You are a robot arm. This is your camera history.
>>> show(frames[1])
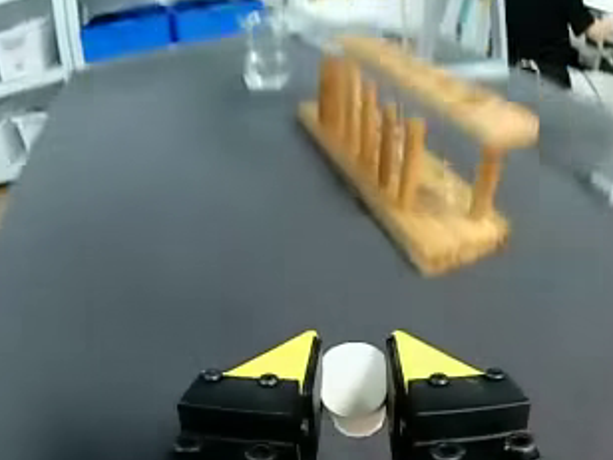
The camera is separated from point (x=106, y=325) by 22 cm.
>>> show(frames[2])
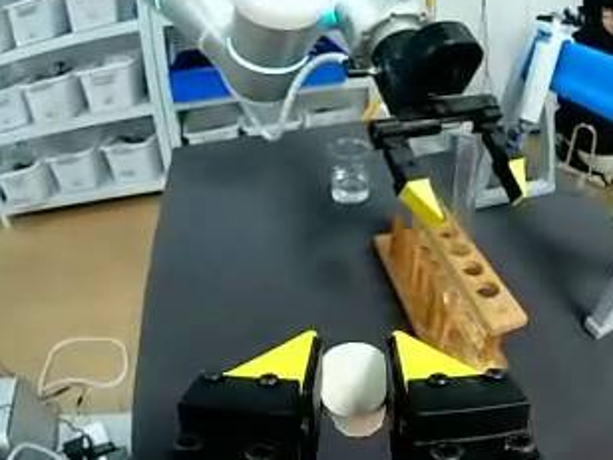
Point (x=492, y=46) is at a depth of 254 cm.
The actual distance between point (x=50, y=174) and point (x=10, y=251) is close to 49 cm.
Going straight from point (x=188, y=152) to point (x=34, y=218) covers 192 cm.
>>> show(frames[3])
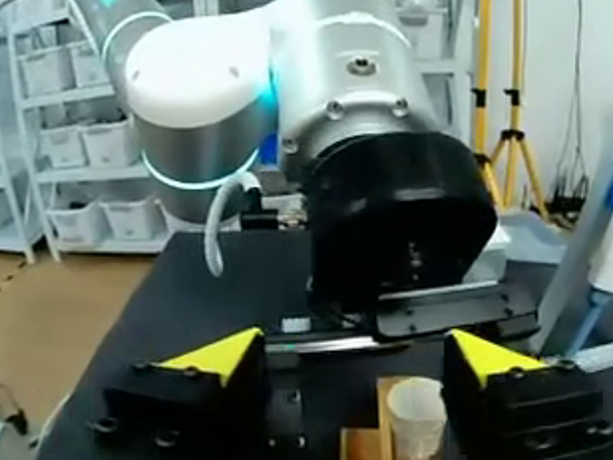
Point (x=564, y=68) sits 204 cm from the camera.
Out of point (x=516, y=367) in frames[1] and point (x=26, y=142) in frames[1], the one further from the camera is point (x=26, y=142) in frames[1].
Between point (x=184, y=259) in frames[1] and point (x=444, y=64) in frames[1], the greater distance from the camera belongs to point (x=444, y=64) in frames[1].
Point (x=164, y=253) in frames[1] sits 26 cm from the camera.
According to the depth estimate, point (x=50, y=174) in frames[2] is 204 cm from the camera.
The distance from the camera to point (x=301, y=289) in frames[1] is 23 cm.
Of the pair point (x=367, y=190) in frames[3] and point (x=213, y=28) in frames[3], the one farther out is point (x=213, y=28) in frames[3].
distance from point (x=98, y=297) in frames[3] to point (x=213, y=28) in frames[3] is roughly 199 cm
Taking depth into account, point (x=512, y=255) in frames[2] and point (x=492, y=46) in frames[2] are 263 cm apart.
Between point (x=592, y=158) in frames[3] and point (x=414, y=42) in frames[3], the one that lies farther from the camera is point (x=592, y=158) in frames[3].
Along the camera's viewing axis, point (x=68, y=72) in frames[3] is 183 cm out.
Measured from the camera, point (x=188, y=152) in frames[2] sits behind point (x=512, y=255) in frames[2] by 35 cm.
